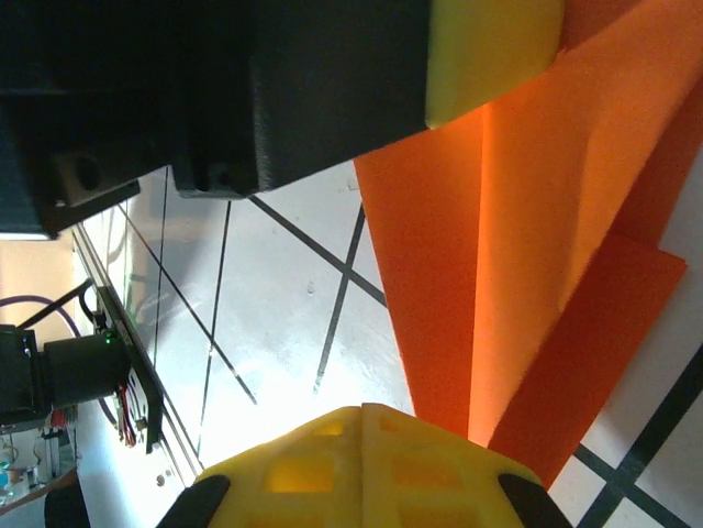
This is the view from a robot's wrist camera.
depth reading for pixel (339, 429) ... 0.079 m
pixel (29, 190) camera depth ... 0.066 m
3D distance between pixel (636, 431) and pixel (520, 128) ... 0.071 m
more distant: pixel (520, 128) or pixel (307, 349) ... Pixel (307, 349)
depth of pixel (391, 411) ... 0.085 m
